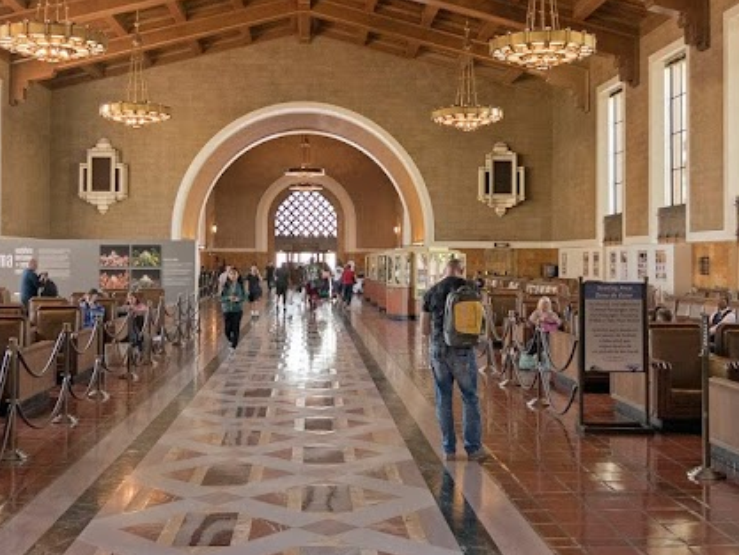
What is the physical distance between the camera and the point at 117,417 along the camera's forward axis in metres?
8.92

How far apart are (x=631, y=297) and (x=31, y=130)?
2155cm

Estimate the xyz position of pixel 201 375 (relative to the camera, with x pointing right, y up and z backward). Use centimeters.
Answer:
(-206, -118, -1205)

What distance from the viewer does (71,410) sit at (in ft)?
30.8

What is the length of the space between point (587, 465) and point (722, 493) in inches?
42.8

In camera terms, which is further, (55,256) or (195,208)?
(195,208)

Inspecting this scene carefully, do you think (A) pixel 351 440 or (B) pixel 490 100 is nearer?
(A) pixel 351 440

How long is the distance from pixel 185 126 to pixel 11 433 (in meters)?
20.8

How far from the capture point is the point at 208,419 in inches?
347

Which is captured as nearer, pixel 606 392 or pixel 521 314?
pixel 606 392

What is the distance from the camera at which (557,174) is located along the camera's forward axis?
2735 centimetres

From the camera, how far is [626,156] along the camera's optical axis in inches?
882

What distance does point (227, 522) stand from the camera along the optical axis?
535 cm

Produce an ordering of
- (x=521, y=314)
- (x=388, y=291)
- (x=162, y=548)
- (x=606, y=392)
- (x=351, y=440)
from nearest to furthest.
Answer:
(x=162, y=548), (x=351, y=440), (x=606, y=392), (x=521, y=314), (x=388, y=291)

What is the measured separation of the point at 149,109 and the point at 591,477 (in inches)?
679

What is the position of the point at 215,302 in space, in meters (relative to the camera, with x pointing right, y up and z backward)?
(-4.81, -0.75, -30.61)

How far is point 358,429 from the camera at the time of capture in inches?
324

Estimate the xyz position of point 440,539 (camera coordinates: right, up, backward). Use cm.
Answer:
(37, -133, -499)

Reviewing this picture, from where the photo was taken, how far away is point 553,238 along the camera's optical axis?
90.7 ft

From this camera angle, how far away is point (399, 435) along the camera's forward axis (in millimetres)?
7990

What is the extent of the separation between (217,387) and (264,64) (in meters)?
17.4

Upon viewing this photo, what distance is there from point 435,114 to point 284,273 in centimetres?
637

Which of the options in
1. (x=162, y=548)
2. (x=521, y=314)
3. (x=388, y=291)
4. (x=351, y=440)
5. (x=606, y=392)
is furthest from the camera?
(x=388, y=291)
